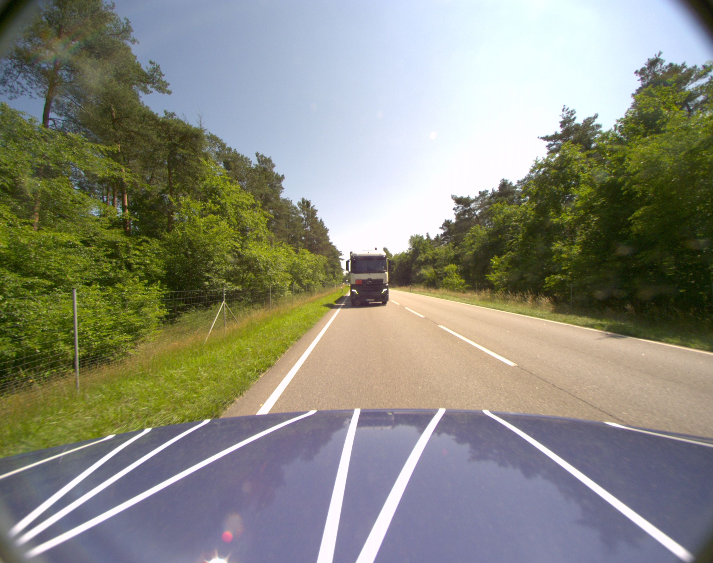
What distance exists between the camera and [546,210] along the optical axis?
2064 centimetres

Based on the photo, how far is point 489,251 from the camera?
27.5 m

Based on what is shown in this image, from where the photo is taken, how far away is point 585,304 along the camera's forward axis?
12.2m

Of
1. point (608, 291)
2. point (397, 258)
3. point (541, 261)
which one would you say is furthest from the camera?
point (397, 258)

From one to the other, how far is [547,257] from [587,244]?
322 inches

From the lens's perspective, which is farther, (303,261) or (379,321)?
(303,261)

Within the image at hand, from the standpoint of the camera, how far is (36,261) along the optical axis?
7.59 meters

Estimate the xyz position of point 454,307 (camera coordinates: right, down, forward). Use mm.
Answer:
(5609, 1327, 14582)

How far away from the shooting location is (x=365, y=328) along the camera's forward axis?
29.2 ft

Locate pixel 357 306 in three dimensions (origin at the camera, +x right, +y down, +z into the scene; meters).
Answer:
(-0.01, 1.50, 16.56)

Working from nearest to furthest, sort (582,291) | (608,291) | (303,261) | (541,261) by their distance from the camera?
(608,291) < (582,291) < (541,261) < (303,261)

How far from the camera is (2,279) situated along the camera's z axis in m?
6.07

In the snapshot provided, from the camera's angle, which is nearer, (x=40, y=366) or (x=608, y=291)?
(x=40, y=366)

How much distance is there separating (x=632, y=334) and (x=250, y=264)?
63.6 ft

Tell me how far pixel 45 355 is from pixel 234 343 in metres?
3.99

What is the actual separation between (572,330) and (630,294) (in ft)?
18.4

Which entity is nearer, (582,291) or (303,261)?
(582,291)

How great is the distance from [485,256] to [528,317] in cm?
1939

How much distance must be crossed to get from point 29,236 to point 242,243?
1306cm

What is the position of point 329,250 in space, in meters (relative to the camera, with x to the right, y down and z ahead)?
(-8.65, -10.43, 76.47)

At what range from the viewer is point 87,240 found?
9.74m

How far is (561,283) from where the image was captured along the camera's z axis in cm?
1389

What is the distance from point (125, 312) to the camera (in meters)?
8.06
